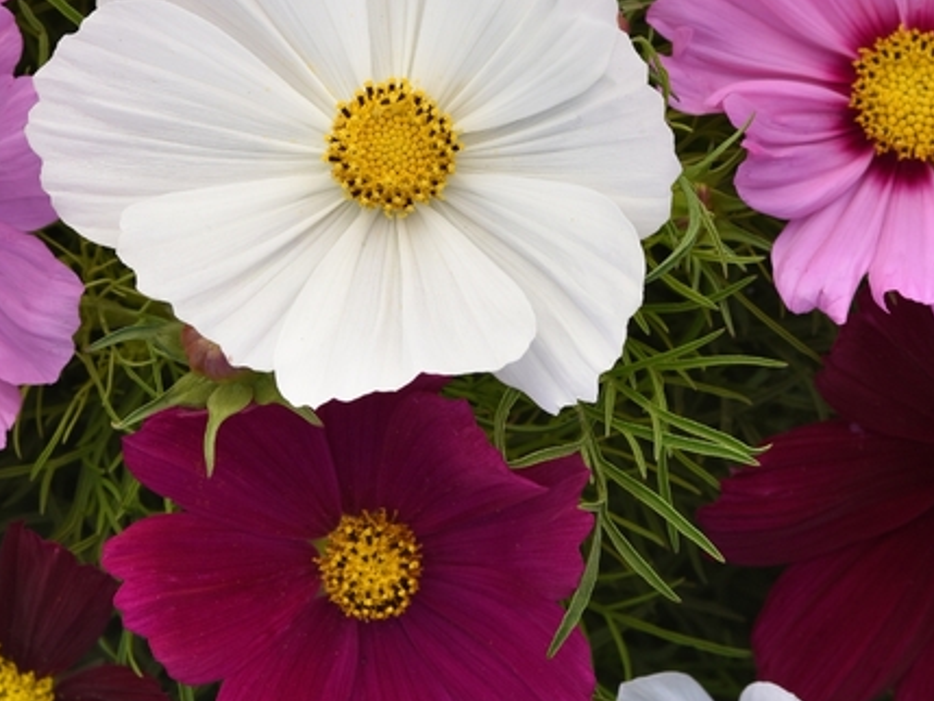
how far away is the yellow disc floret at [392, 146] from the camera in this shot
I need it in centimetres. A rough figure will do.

45 centimetres

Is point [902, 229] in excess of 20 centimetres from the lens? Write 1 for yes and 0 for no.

1

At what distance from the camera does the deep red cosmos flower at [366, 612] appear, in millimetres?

466 millimetres

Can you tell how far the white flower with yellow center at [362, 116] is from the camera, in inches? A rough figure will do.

18 inches

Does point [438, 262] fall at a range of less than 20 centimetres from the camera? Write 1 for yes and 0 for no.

0

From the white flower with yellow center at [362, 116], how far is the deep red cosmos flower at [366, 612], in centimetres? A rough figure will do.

7 centimetres

